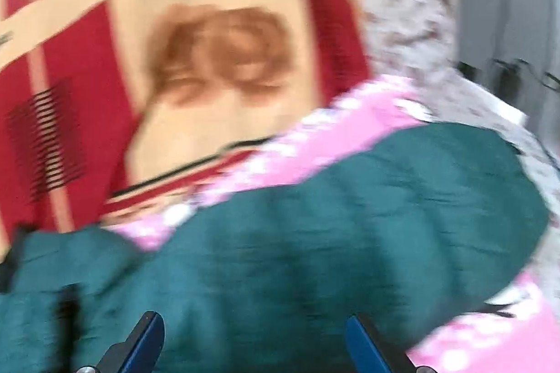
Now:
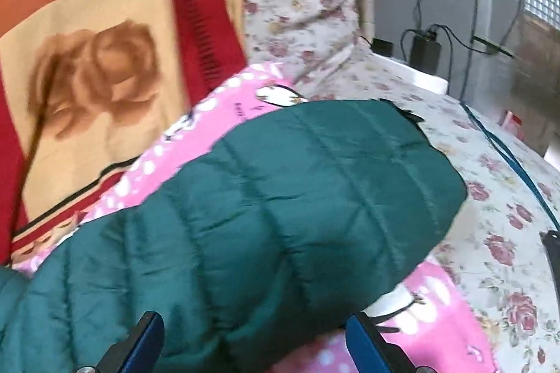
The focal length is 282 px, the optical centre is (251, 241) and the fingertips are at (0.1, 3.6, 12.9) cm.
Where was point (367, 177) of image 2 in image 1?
[490, 195]
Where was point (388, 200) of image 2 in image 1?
[503, 217]
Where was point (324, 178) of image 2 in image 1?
[466, 191]
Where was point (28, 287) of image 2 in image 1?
[154, 250]
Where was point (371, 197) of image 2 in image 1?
[495, 211]
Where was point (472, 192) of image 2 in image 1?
[550, 220]
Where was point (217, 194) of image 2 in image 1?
[381, 187]
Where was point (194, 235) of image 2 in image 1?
[361, 220]
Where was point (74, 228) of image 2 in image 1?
[189, 198]
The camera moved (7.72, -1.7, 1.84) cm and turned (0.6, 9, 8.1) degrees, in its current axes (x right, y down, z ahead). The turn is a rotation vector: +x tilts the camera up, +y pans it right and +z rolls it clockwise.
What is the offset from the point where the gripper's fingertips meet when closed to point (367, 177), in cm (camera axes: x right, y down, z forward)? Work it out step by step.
Match in image 1: (490, 195)
Lens distortion: too large to triangulate
Estimated depth ≈ 15.1 cm
Right of the camera ≈ 6.8 cm
Down from the camera ≈ -3.8 cm
From the fingertips = (right, down, depth) − fingertips = (6.8, -3.8, 15.1) − (0.1, 3.6, 12.9) = (6.7, -7.4, 2.2) cm
If I closed now, would that point be between the fingertips? no
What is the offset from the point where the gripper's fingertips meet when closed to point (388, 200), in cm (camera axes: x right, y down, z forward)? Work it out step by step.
Match in image 1: (503, 217)
Lens distortion: too large to triangulate
Estimated depth ≈ 14.5 cm
Right of the camera ≈ 7.8 cm
Down from the camera ≈ -2.4 cm
From the fingertips = (right, down, depth) − fingertips = (7.8, -2.4, 14.5) − (0.1, 3.6, 12.9) = (7.7, -6.0, 1.6) cm
If I closed now, would that point be between the fingertips? no
